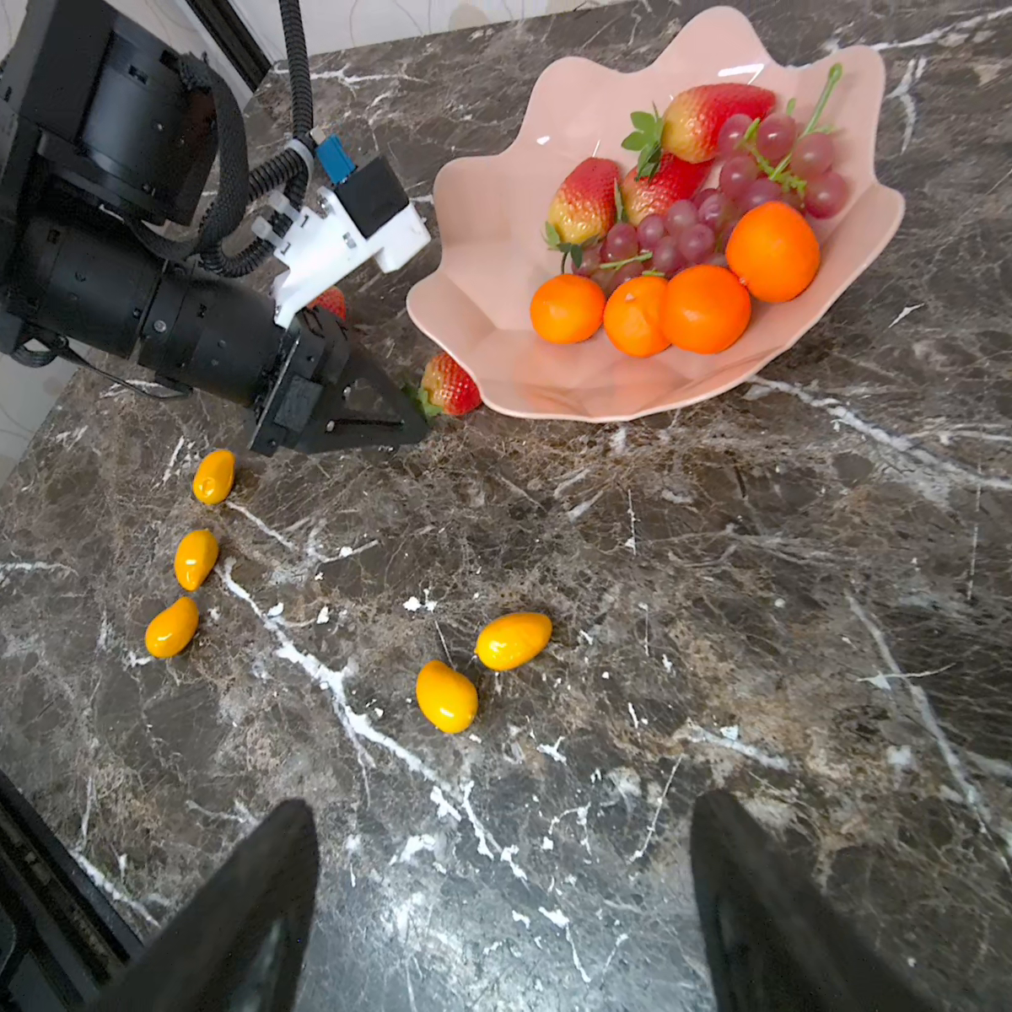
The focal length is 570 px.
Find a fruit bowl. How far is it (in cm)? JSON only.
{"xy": [582, 381], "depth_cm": 32.0}
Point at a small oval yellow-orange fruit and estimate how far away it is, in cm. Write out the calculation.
Pixel: (447, 697)
Edge pixels: (420, 671), (471, 722)
Span in pixels = √((471 − 420)² + (722 − 671)²) = 72 px
Physical span ≈ 3.6 cm
Distance from the camera = focal length × physical span / span in pixels = 570 × 3.6 / 72 = 28.5 cm
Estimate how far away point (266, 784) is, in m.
0.323
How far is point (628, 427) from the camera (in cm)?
32.1
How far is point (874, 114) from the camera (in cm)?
26.4
